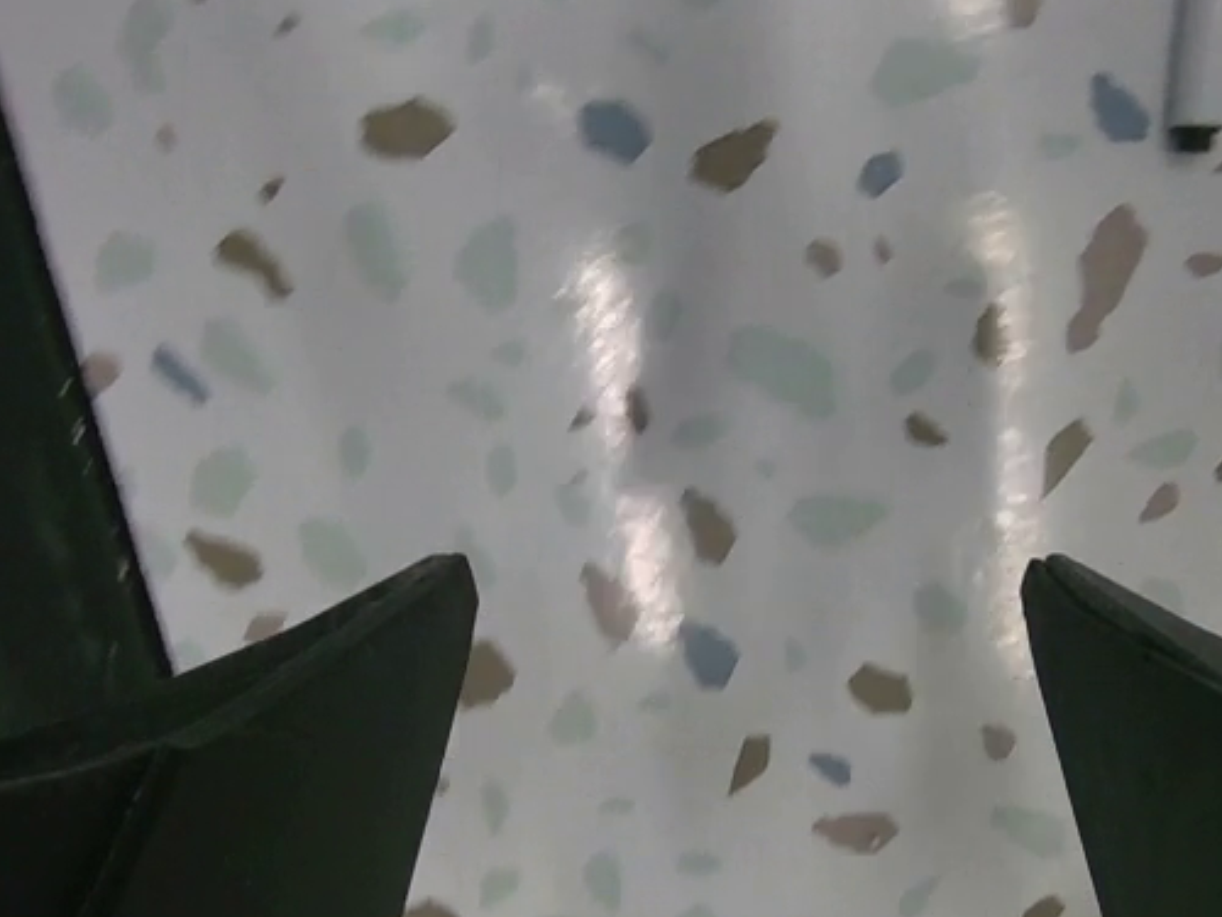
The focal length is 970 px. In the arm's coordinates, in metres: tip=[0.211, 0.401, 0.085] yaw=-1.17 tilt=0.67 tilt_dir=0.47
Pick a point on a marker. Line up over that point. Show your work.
Marker: at (1213, 30)
Going straight down, the gripper lands at: (764, 475)
Offset right in the picture: about 0.089 m
Offset up in the picture: about 0.093 m
Picture right, in the arm's axes = (cos(yaw), sin(yaw)) = (cos(-1.17), sin(-1.17)) = (0.390, -0.921)
Picture up, in the arm's axes = (-sin(yaw), cos(yaw)) = (0.921, 0.390)
Move = offset right * picture right + offset up * picture up = 0.089 * (0.390, -0.921) + 0.093 * (0.921, 0.390) = (0.120, -0.046) m
Goal = tip + move = (0.211, 0.401) + (0.120, -0.046) = (0.331, 0.355) m
Distance to move = sqrt(0.120^2 + (-0.046)^2) = 0.129 m
Lined up already (within 0.02 m)? 0.129 >= 0.02, so no
